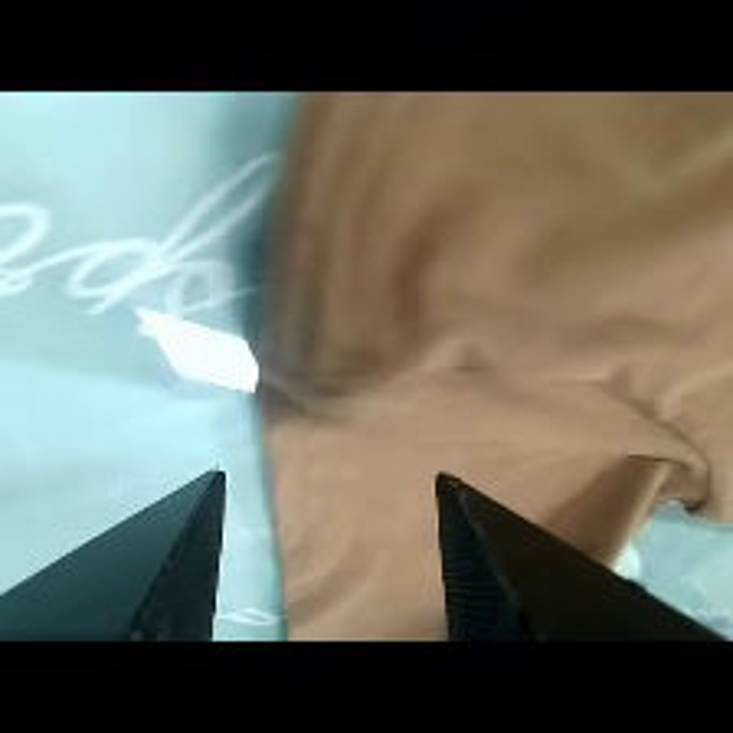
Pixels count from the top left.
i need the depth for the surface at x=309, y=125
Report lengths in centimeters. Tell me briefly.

About 15.1 cm.

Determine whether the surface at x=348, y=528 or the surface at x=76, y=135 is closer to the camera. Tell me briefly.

That's the surface at x=76, y=135.

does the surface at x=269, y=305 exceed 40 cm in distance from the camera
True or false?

false

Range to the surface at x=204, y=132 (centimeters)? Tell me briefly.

Roughly 14.4 cm.

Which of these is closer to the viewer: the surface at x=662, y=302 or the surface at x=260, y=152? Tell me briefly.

That's the surface at x=260, y=152.

